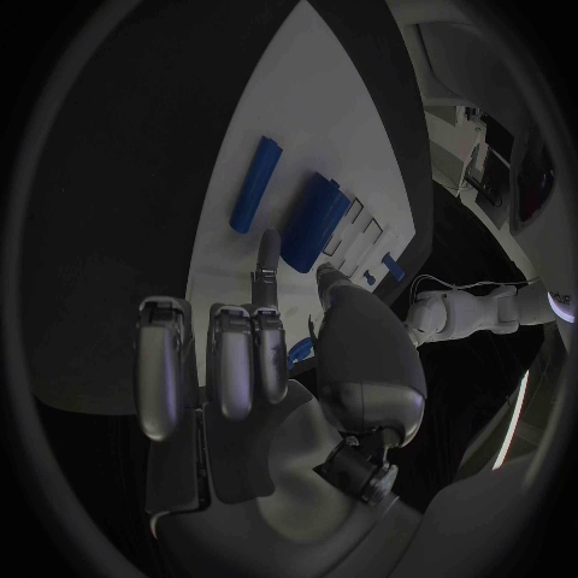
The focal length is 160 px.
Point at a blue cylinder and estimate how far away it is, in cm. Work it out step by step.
Location: (267, 153)
Endpoints: (237, 230), (273, 141)
Apparent size = sqrt((273 - 237)^2 + (230 - 141)^2) = 96 px
Actual size ≈ 4.9 cm
Distance from the camera = focal length * actual size / apparent size = 160 * 4.9 / 96 = 8.2 cm
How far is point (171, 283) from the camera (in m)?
0.116
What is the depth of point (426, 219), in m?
0.290
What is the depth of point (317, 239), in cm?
11.3
